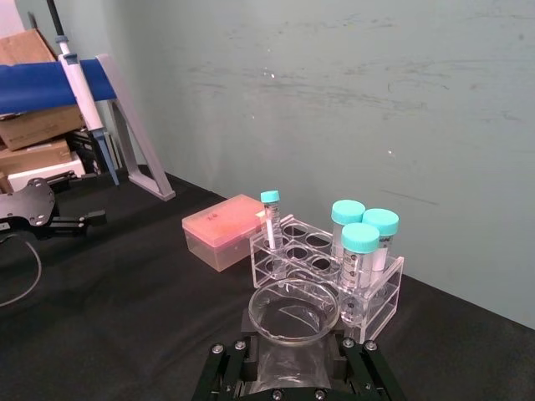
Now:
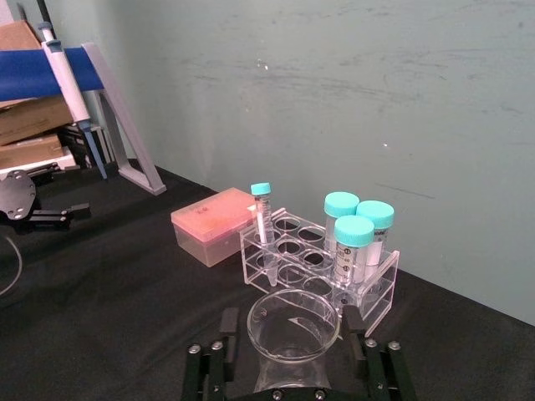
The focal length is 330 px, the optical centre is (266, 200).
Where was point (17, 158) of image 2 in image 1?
[26, 163]
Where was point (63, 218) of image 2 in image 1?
[81, 224]
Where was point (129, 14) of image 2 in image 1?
[138, 23]
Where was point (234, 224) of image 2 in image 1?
[243, 230]
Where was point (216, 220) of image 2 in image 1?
[226, 226]
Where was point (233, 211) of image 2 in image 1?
[242, 218]
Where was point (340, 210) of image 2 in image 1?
[347, 218]
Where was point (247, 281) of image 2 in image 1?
[256, 286]
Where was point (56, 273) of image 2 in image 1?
[72, 277]
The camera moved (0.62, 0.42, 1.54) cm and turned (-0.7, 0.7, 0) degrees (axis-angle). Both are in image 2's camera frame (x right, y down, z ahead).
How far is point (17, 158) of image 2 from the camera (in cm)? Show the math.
In image 1: (26, 163)
Lens distortion: small
With the camera's turn undone = (26, 163) rotated by (0.7, -0.7, 0) degrees = (19, 159)
Disparity in x = 19 − 17 = 2 px, too small to triangulate
Estimated depth ≈ 155.1 cm
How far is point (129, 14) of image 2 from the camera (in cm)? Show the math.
In image 1: (138, 23)
Lens distortion: small
With the camera's turn undone = (138, 23) rotated by (0.7, -0.7, 0) degrees = (132, 17)
Disparity in x = 132 − 129 = 3 px, too small to triangulate
Estimated depth ≈ 112.5 cm
